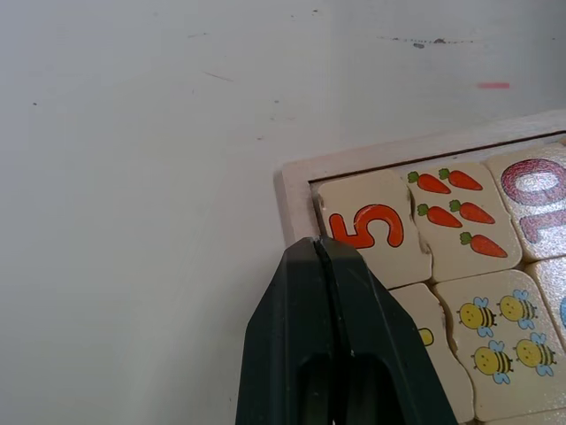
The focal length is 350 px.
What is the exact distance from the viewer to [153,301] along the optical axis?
108mm

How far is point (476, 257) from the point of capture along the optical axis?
104 mm

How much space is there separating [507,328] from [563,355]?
0.015 meters

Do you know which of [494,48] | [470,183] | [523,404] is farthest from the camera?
[494,48]

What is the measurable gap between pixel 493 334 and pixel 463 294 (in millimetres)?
13

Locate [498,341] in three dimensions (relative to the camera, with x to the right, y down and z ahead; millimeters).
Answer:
(60, 36, 96)

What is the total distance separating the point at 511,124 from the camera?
12.1 cm

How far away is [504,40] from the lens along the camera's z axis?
0.445 ft

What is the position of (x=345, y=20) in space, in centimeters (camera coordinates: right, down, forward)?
(2.6, -7.9, 14.4)

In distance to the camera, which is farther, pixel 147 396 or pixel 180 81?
pixel 180 81

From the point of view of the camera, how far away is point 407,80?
5.17 inches

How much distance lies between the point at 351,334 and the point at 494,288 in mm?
64

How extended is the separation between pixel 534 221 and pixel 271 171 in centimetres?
8.5

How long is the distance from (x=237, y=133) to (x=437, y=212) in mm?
74

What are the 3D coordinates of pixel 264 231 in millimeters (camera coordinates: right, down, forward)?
(-6, 7, 113)

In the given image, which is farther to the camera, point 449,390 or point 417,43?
point 417,43

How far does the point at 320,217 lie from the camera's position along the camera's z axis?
4.45 inches

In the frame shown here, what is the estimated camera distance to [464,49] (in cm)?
13.5

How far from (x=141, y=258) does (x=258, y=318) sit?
61 millimetres

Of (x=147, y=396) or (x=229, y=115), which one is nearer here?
(x=147, y=396)

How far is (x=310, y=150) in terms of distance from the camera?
0.123 m

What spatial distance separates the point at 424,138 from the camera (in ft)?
0.398

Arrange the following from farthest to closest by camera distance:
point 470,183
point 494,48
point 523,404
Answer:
point 494,48, point 470,183, point 523,404
